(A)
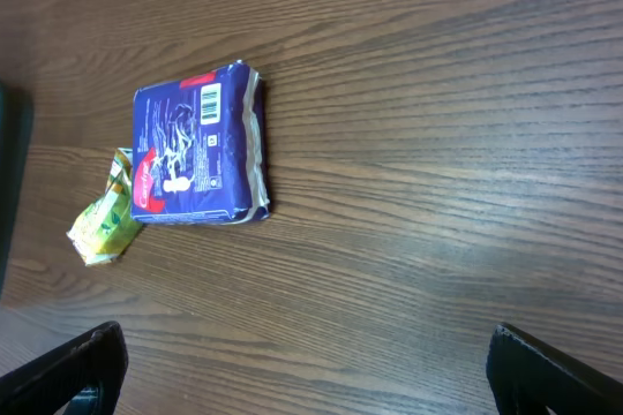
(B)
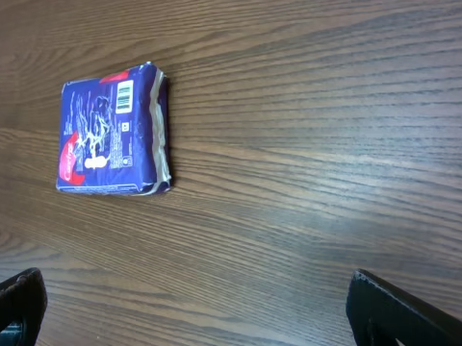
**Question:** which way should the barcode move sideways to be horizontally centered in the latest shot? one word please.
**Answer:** right

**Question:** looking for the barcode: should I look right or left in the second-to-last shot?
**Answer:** left

